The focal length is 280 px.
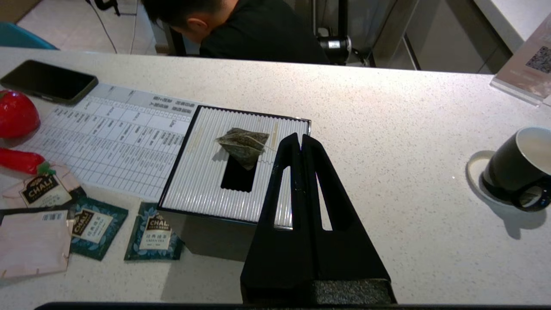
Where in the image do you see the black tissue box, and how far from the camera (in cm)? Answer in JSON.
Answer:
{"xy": [215, 190], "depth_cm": 27.1}

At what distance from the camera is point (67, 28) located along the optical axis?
192.4 centimetres

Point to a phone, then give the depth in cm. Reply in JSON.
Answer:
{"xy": [47, 82], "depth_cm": 53.7}

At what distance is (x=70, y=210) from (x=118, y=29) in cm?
210.1

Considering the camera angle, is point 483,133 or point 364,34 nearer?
point 483,133

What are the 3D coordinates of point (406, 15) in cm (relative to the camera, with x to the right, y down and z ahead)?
(65.5, -71.4, 139.7)

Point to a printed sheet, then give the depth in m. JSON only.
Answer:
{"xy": [124, 142], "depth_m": 0.484}

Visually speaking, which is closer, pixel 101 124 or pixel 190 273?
pixel 190 273

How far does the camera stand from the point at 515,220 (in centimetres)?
42.7

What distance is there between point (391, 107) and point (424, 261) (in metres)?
0.293

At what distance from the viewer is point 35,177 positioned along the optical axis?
42.6 cm

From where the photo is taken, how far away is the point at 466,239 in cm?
40.9

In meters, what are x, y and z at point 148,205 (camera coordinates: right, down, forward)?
(-0.192, 0.071, 0.421)

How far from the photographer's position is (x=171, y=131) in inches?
19.73

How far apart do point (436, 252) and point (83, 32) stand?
2.386 meters

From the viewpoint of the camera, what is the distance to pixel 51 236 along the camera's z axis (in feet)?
1.232

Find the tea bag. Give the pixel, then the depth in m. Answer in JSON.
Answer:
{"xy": [241, 144], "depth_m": 0.286}

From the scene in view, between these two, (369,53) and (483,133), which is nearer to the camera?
(483,133)

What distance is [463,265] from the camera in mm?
388

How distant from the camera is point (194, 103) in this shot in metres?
0.542

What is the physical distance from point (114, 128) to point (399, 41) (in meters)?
1.451
